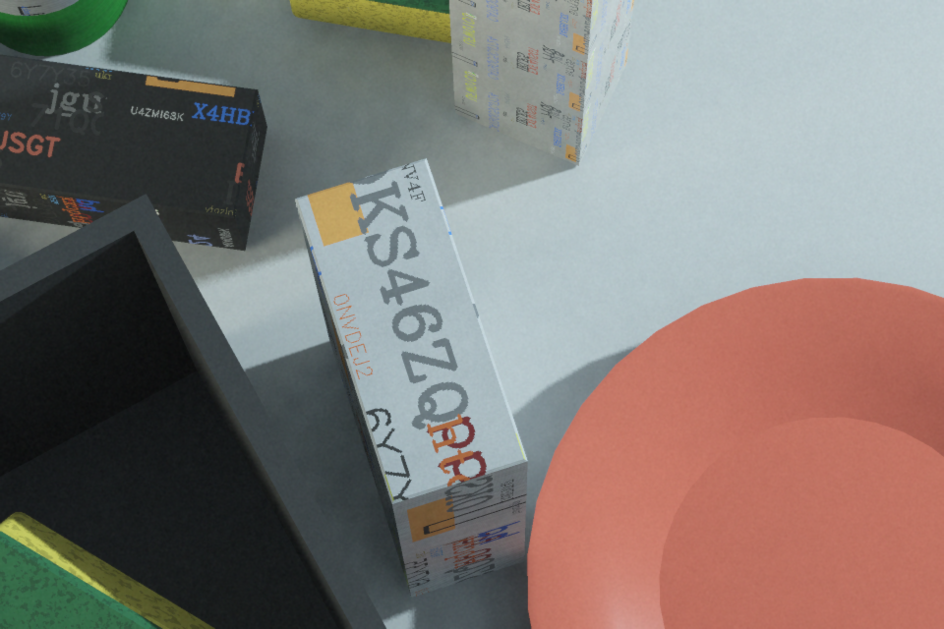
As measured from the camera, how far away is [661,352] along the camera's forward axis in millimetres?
934

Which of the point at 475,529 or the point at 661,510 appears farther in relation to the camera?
the point at 661,510

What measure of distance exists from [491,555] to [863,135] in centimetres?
20.8

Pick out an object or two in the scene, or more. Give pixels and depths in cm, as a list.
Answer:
- box (418, 375): 78.5 cm

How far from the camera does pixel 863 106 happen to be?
0.978 meters

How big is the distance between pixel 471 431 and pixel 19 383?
0.541 feet

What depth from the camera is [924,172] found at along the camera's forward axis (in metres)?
0.971

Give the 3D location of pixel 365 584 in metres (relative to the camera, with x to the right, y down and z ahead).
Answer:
(-0.036, 0.092, 0.935)

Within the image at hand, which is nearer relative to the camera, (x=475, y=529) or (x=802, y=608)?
(x=475, y=529)

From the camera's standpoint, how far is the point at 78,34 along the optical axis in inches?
38.37

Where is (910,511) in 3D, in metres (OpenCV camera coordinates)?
(0.149, 0.067, 0.935)

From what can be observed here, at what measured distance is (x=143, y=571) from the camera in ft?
3.064

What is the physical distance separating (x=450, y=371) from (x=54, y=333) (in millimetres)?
132

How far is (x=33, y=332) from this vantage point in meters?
0.826

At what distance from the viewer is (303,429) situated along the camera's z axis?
3.114ft

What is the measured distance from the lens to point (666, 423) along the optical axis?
93.6cm

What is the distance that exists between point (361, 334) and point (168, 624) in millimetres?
100
